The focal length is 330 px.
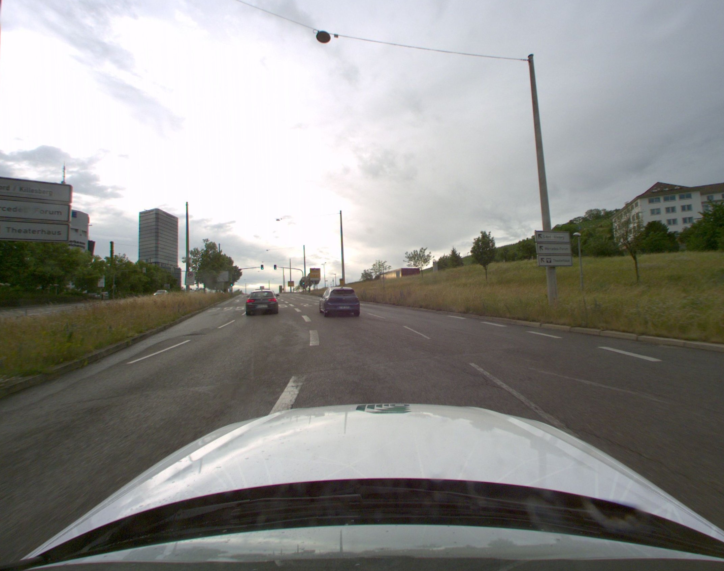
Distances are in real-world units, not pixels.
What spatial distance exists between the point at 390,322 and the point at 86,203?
9995 millimetres

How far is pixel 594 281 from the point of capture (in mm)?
20348

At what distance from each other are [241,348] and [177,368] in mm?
2000

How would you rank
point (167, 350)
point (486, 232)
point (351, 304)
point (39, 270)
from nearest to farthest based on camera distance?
1. point (167, 350)
2. point (351, 304)
3. point (486, 232)
4. point (39, 270)

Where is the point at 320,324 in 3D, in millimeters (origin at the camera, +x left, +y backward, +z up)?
(1590, -12949, -1505)

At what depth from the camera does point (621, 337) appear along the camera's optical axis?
866 centimetres

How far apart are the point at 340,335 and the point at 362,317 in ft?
17.1

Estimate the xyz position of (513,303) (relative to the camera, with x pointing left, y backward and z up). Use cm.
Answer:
(-704, -1473, -81)

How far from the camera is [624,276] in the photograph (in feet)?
75.2

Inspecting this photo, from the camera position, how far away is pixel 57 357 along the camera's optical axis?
713 centimetres

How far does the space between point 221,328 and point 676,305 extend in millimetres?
15519

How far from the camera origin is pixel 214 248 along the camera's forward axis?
4729 cm

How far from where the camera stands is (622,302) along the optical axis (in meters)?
11.2

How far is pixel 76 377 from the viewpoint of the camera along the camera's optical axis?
6.46m

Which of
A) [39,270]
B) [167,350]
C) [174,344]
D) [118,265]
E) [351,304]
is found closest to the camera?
[167,350]

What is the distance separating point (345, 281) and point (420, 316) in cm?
3013

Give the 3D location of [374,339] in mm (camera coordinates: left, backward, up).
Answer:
(-372, -8921, -1453)

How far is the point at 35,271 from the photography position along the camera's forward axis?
4474 cm

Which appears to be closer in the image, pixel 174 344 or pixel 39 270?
pixel 174 344

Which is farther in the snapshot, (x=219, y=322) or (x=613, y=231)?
(x=613, y=231)

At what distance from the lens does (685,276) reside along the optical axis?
19.8 meters

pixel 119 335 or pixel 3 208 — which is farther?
pixel 119 335

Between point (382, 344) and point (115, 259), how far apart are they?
82891 mm
